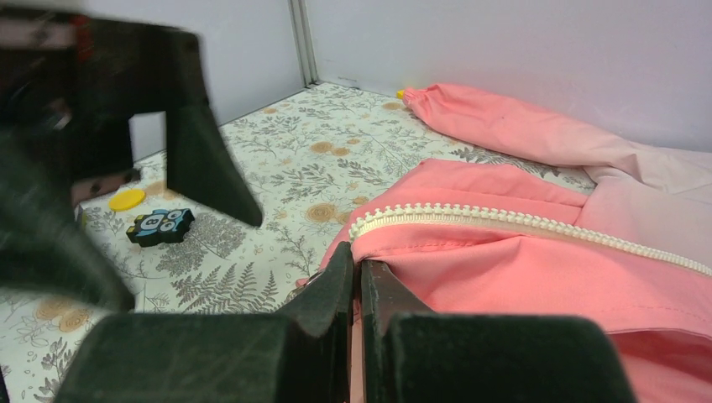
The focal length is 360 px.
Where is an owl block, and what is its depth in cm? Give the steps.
Location: (159, 227)
Edge pixels: (126, 231), (190, 222)
Size in pixels = √((190 - 126)² + (231 - 222)²) = 65 px
Physical size ≈ 7.6 cm
Depth = focal length · physical size / size in pixels = 360 · 7.6 / 65 = 42.1 cm
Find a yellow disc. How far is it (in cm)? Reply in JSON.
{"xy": [127, 199], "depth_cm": 53.1}
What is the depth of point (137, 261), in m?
0.425
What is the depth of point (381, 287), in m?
0.095
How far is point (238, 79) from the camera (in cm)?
82.3
